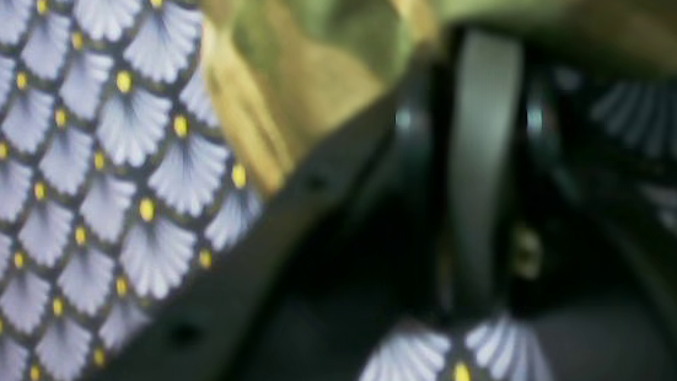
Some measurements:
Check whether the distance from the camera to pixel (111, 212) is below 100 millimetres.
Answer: no
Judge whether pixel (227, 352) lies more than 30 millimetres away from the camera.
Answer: yes
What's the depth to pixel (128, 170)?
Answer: about 250 millimetres
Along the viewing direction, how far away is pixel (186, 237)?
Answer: about 232 millimetres
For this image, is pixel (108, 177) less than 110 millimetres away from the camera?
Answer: no
